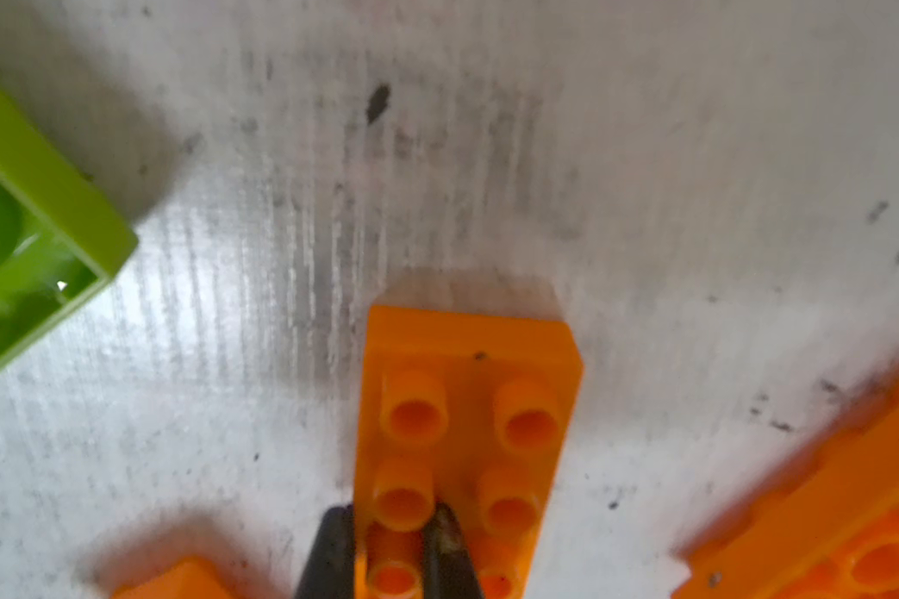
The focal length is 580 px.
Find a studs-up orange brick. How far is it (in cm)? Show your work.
Location: (466, 383)
Endpoints: (355, 481), (547, 498)
Span in the image = √((547 - 355)² + (498 - 481)²) = 193 px
Real span ≈ 3.1 cm
Distance from the camera = focal length · real span / span in the image = 580 · 3.1 / 193 = 9.3 cm
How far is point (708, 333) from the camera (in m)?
0.099
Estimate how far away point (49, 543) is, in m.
0.112
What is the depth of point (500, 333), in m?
0.088
